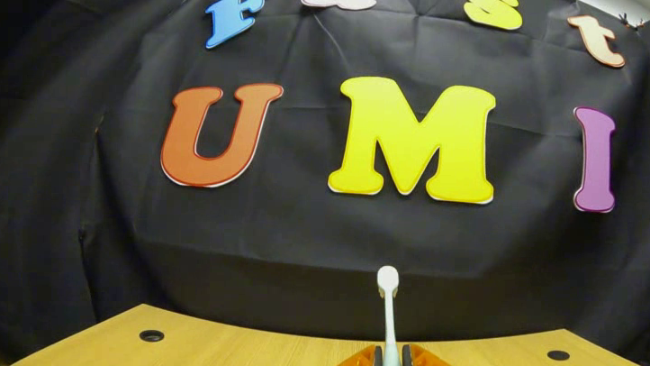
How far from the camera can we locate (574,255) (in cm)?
45.6

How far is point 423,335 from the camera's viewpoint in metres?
0.477

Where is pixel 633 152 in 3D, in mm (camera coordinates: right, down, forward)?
(794, -152, 432)

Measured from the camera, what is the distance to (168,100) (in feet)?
2.155

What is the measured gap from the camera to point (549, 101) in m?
0.536

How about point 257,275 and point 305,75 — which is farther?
point 305,75

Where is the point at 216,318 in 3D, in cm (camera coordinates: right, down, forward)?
(-25.5, 31.3, 53.3)

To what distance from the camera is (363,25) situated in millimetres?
672

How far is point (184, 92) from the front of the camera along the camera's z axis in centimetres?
66.0

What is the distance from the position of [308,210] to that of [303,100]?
0.277m

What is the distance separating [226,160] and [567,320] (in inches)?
35.90

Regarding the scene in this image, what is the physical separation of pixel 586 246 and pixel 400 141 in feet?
1.743

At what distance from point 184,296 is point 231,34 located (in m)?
0.768

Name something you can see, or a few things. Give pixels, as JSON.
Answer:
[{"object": "white toothbrush", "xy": [387, 349]}]

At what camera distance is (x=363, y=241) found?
52.3 cm

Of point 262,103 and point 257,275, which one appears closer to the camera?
point 257,275

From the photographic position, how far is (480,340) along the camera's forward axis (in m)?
0.451
